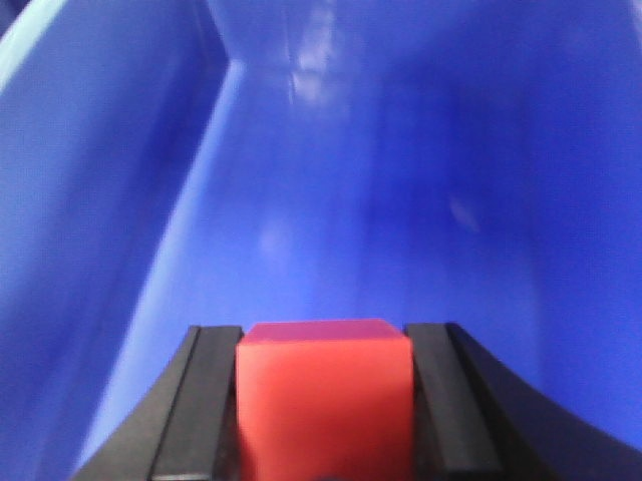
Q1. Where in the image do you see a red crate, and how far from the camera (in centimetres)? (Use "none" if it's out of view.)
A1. none

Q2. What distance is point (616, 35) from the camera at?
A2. About 31.7 centimeters

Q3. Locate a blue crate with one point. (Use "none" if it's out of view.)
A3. (121, 179)

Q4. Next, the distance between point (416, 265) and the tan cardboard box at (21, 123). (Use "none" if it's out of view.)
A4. none

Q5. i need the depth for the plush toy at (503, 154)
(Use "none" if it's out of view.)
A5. none

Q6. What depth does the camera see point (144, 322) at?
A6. About 36.3 centimeters

